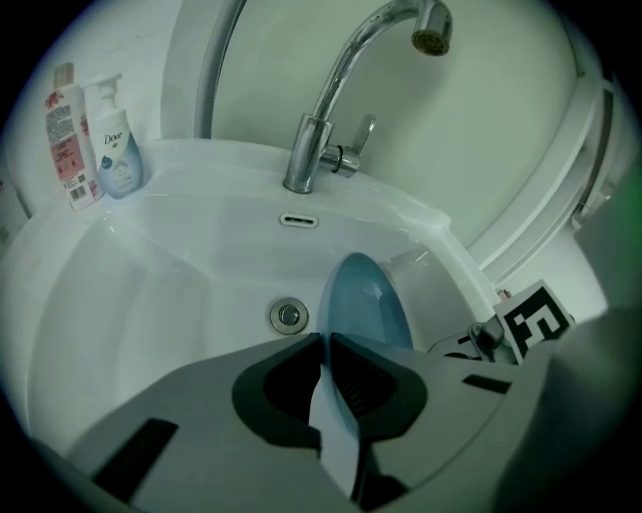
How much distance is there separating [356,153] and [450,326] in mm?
359

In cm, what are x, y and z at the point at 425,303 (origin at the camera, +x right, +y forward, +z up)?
(22.4, 28.9, -9.9)

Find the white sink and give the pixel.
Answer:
[150, 260]

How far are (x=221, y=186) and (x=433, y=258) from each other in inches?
16.06

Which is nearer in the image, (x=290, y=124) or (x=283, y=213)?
(x=283, y=213)

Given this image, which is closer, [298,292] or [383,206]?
[298,292]

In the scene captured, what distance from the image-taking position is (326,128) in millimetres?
156

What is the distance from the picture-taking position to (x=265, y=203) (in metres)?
0.183

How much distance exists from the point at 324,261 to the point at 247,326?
0.165 metres

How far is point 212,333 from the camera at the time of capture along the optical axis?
178mm

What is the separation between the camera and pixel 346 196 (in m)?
0.263

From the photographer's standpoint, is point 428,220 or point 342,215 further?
point 428,220

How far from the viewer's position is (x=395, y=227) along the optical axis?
26.5cm

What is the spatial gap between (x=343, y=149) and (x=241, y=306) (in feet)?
0.929

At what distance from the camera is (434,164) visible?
40.9 cm

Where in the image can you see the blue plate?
(365, 301)

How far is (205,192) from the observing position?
0.493 ft

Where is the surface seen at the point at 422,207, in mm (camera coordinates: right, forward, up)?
(269, 359, 137)

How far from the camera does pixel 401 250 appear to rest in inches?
12.17
